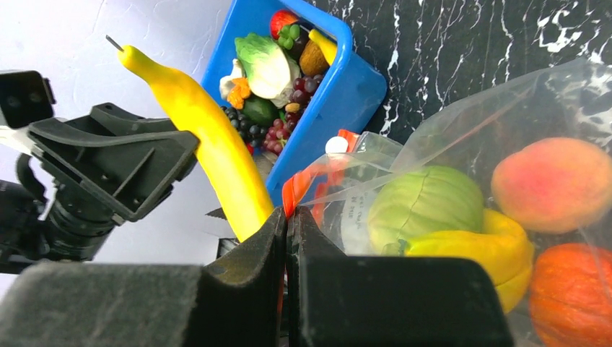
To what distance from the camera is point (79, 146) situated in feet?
0.773

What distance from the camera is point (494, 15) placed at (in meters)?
0.338

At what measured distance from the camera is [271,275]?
92mm

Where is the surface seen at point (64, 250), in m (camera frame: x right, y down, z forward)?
(-0.227, 0.069, 0.290)

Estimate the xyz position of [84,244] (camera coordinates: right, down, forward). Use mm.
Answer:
(-209, 64, 293)

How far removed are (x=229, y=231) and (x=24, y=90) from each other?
1.857ft

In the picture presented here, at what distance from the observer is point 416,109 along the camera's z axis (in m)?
0.397

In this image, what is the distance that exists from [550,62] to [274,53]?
0.393m

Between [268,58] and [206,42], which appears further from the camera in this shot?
[206,42]

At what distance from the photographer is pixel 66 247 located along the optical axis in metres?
0.288

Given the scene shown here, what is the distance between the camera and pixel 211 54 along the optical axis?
70.1cm

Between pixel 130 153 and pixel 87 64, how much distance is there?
46.4cm

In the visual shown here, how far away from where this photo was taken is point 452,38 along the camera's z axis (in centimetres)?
37.1

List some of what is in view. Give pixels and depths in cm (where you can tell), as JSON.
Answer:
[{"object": "red-orange zipper", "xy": [307, 181], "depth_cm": 14.6}, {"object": "peach-coloured fruit", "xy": [553, 183]}, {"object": "green cabbage", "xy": [426, 207]}]

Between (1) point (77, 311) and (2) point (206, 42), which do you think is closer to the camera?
(1) point (77, 311)

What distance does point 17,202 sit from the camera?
0.264 m

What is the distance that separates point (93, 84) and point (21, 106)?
1.279 feet

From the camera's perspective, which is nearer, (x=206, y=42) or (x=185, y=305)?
(x=185, y=305)
